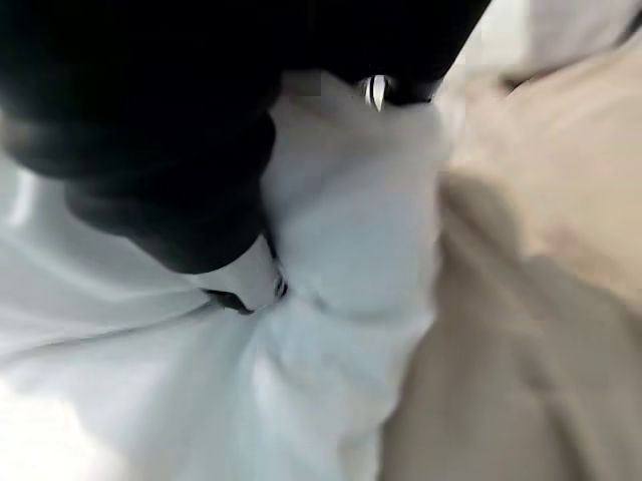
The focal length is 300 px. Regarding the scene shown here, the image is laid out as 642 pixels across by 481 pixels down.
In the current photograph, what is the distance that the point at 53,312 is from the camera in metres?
0.117

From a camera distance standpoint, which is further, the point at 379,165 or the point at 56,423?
the point at 56,423

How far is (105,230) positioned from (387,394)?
10.9 centimetres

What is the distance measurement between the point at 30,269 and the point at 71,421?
0.077 m

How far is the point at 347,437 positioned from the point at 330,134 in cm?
10.7

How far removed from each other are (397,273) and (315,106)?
0.197 ft

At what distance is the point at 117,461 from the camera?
13.2 centimetres

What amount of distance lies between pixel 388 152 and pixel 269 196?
0.040 meters

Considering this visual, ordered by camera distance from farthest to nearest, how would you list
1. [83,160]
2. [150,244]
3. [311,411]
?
[311,411]
[150,244]
[83,160]

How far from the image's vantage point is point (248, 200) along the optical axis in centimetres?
7.8

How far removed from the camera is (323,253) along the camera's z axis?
10.2 cm

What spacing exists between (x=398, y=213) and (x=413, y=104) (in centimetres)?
3.6

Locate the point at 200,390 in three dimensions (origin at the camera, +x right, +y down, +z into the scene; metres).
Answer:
(-0.049, 0.060, 0.131)

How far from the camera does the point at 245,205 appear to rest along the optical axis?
78mm

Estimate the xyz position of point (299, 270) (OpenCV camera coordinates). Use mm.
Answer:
(-5, 6, 106)

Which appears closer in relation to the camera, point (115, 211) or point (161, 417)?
point (115, 211)

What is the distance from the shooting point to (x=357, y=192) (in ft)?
0.315

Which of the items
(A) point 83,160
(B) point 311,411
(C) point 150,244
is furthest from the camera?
(B) point 311,411

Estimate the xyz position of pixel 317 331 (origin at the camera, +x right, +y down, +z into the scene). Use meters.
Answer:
(0.002, 0.030, 0.114)

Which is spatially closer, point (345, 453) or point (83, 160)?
point (83, 160)

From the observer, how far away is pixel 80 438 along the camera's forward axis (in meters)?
0.137

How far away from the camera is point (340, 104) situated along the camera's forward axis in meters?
0.090

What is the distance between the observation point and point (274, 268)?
10.7 cm
